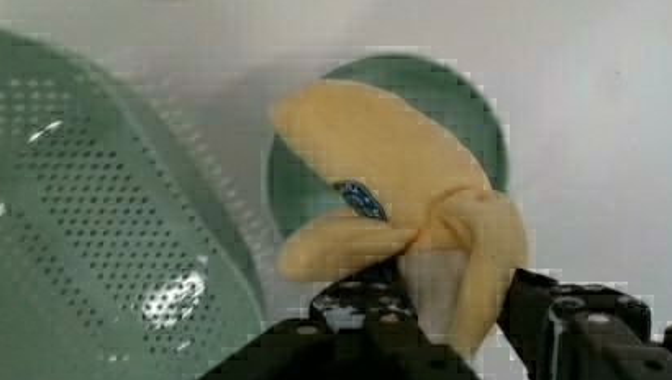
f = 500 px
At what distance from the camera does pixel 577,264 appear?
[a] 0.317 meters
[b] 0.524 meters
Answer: [a] 0.317 meters
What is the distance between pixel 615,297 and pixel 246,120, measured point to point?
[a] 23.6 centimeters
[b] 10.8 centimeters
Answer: [a] 23.6 centimeters
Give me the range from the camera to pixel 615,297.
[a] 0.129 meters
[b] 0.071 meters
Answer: [a] 0.129 meters
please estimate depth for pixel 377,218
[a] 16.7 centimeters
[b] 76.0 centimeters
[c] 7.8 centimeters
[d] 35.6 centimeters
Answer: [a] 16.7 centimeters
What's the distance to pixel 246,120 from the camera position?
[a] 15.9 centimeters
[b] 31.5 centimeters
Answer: [b] 31.5 centimeters
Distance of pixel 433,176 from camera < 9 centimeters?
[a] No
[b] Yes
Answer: [a] No
